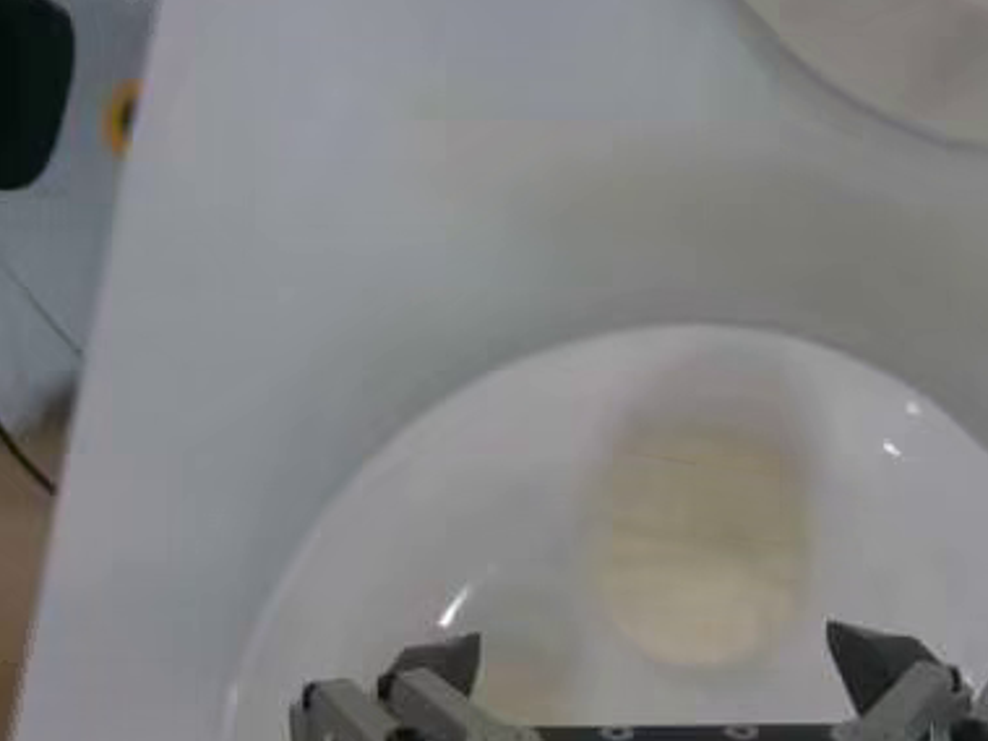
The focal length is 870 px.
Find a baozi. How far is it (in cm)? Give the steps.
Location: (692, 541)
Edges: (697, 429), (697, 664)
Size in pixels = 664 − 429 = 235 px
Actual size ≈ 8.5 cm
Distance from the camera = focal length × actual size ÷ size in pixels = 870 × 8.5 ÷ 235 = 31.5 cm
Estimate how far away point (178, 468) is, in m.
0.286
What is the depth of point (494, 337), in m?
0.307
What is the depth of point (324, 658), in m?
0.281
